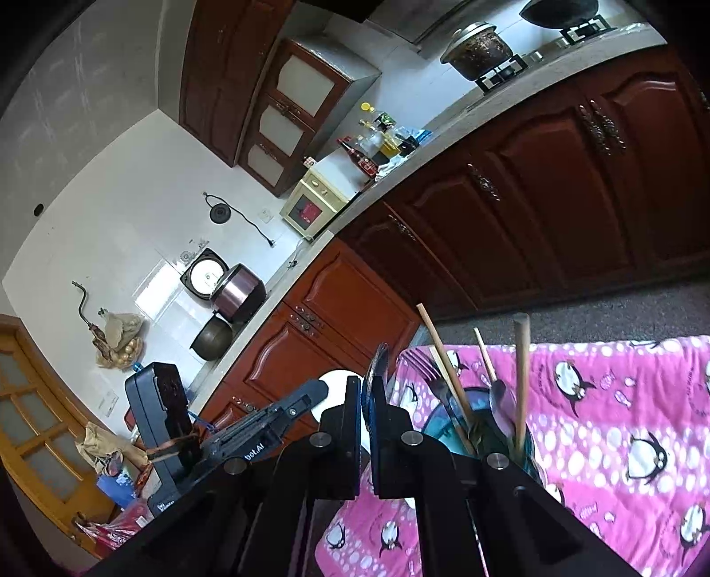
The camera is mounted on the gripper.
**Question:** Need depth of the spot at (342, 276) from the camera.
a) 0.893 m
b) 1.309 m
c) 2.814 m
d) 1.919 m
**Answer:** b

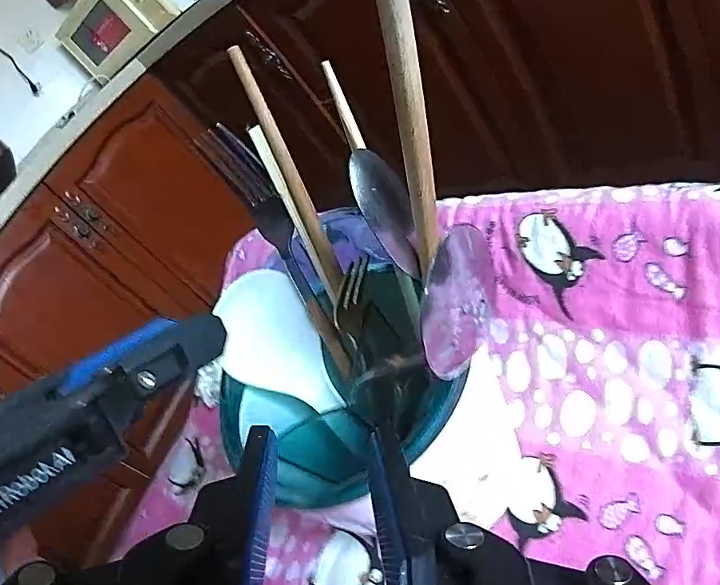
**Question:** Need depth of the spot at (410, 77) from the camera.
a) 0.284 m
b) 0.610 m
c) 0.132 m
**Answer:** c

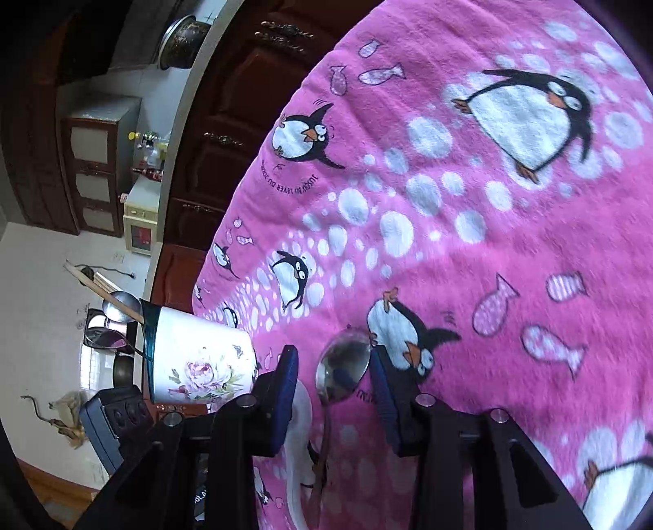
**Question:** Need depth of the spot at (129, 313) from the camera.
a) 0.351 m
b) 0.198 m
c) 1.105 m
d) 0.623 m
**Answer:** b

